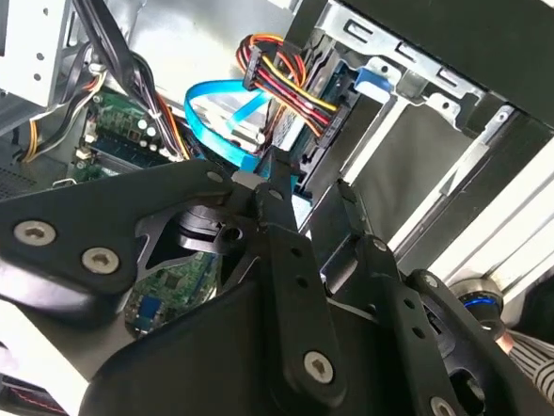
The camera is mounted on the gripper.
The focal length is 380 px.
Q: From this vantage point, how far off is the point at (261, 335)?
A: Approx. 7.3 cm
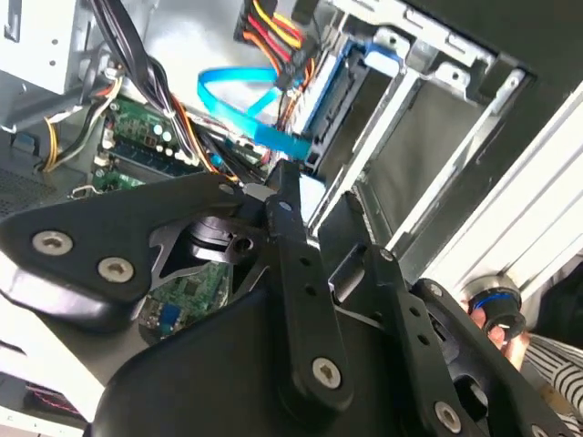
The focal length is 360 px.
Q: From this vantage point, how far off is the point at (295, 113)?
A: Approx. 22.5 cm
